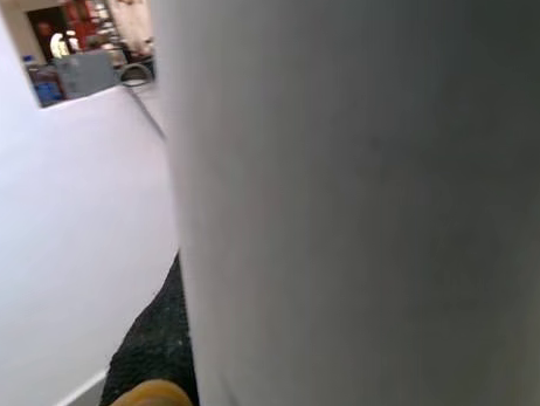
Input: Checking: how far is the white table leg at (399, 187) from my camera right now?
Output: around 5.1 centimetres
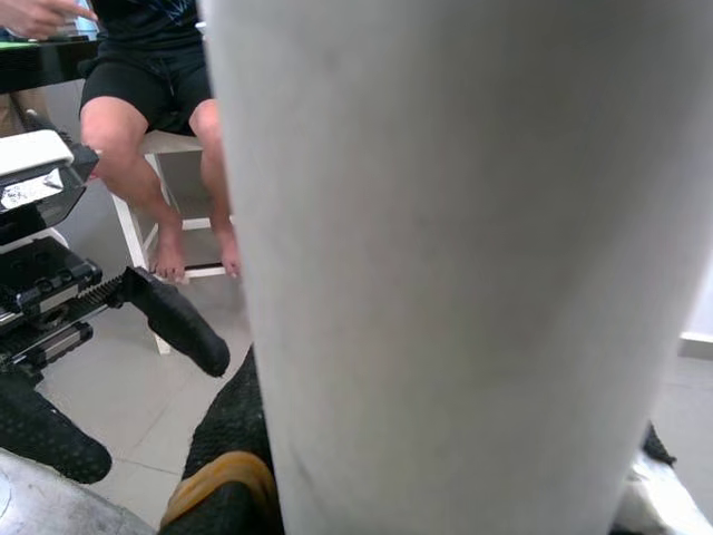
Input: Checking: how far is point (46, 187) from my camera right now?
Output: around 18.6 centimetres
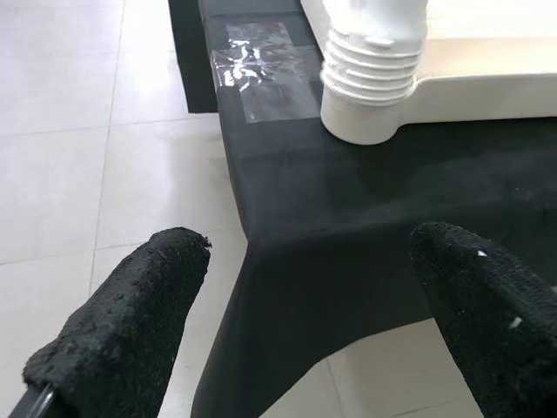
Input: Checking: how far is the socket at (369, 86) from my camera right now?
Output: around 20.1 centimetres
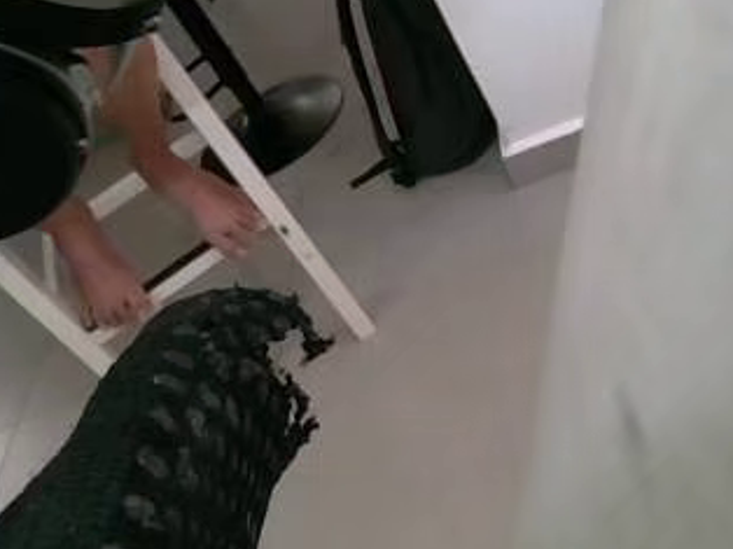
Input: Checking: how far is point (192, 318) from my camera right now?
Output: around 8.9 centimetres
